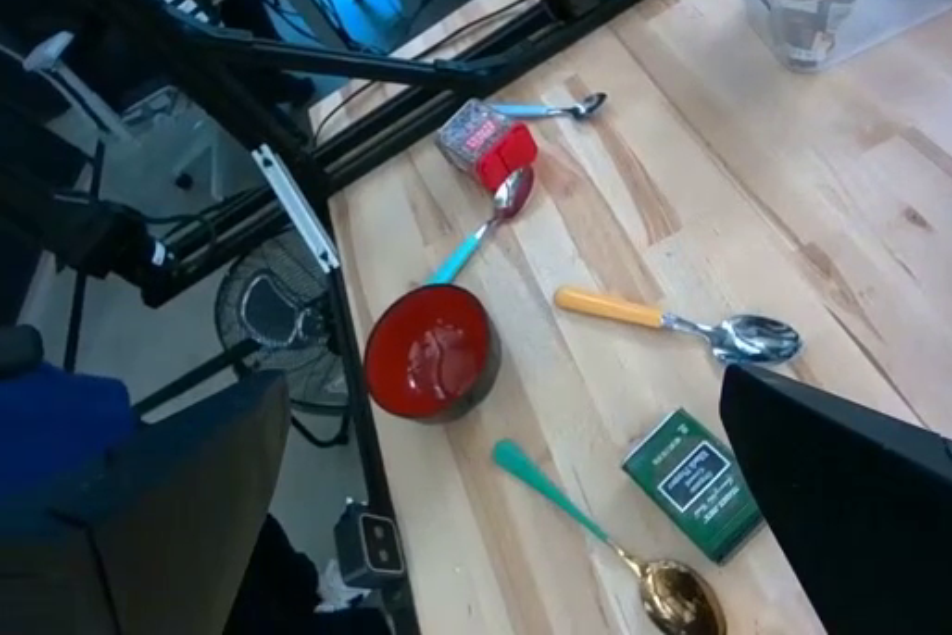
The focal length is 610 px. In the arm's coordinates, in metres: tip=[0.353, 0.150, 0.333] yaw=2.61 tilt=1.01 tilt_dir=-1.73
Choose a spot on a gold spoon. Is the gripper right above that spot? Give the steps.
Gold spoon: pixel (682, 608)
Where the gripper would land: (764, 582)
Error right in the picture ≈ -0.046 m
Error up in the picture ≈ -0.013 m
Picture right, in the arm's axes = (cos(yaw), sin(yaw)) = (cos(2.61), sin(2.61)) = (-0.862, 0.507)
Picture up, in the arm's axes = (-sin(yaw), cos(yaw)) = (-0.507, -0.862)
Move = error right × picture right + error up × picture up = -0.046 × (-0.862, 0.507) + (-0.013) × (-0.507, -0.862) = (0.046, -0.012) m
Goal = tip + move = (0.353, 0.150) + (0.046, -0.012) = (0.399, 0.138) m
Distance to move = √(0.046² + (-0.012)²) = 0.048 m
Lined up (within 0.02 m)? 0.048 ≥ 0.02, so no
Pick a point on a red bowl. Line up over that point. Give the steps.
Red bowl: pixel (432, 356)
Where the gripper would land: (764, 582)
Error right in the picture ≈ -0.209 m
Error up in the picture ≈ 0.180 m
Picture right, in the arm's axes = (cos(yaw), sin(yaw)) = (cos(2.61), sin(2.61)) = (-0.862, 0.507)
Picture up, in the arm's axes = (-sin(yaw), cos(yaw)) = (-0.507, -0.862)
Move = error right × picture right + error up × picture up = -0.209 × (-0.862, 0.507) + 0.180 × (-0.507, -0.862) = (0.089, -0.261) m
Goal = tip + move = (0.353, 0.150) + (0.089, -0.261) = (0.442, -0.111) m
Distance to move = √(0.089² + (-0.261)²) = 0.276 m
Lined up before moving (within 0.02 m)? 0.276 ≥ 0.02, so no
